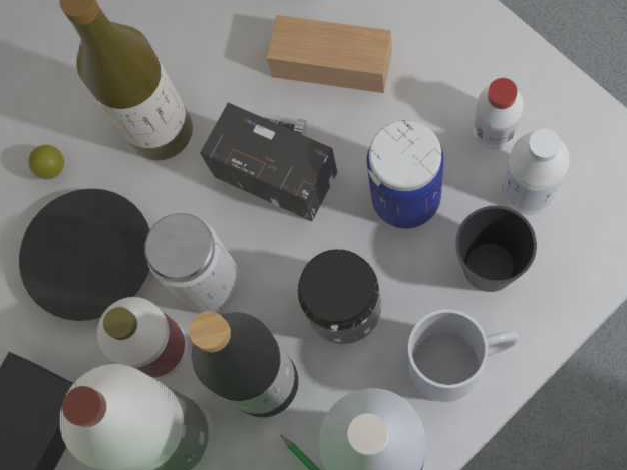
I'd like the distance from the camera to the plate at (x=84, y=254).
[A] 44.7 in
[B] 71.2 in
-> A
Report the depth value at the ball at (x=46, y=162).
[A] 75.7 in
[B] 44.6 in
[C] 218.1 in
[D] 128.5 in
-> B
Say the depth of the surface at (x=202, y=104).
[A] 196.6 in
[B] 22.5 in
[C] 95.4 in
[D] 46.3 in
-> D
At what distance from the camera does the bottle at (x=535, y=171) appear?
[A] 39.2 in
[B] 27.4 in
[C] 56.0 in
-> A
